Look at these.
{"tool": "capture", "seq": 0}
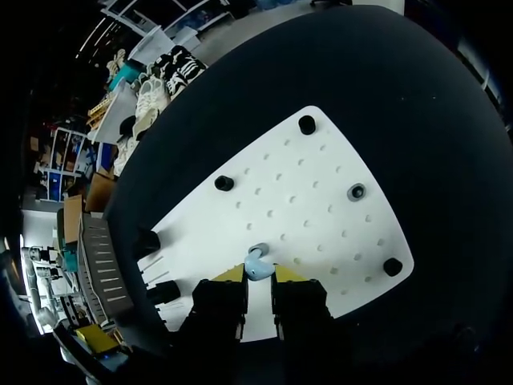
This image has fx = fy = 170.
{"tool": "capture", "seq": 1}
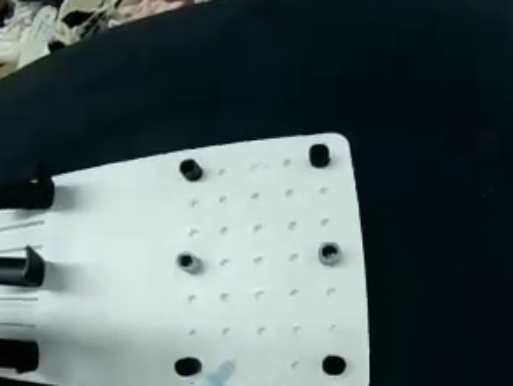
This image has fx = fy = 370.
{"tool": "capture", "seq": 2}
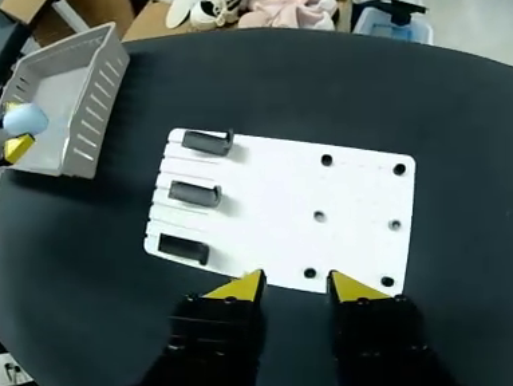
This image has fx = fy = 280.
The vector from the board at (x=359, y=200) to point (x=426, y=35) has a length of 102.7 centimeters.
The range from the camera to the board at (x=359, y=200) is 28.1 centimeters.
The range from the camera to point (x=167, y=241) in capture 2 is 29.4 centimeters.
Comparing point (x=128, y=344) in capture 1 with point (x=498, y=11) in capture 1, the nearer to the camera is point (x=128, y=344) in capture 1.
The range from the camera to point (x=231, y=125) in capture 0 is 15.7 centimeters.
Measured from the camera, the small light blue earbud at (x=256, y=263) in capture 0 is 8.6 centimeters away.
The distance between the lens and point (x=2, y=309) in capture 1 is 22.3 centimeters.
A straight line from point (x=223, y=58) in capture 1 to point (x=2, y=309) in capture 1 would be 26.3 centimeters long.
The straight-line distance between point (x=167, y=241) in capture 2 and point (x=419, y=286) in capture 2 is 27.5 centimeters.
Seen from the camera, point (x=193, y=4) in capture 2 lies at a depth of 68.3 centimeters.
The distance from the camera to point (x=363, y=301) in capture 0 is 9.2 centimeters.
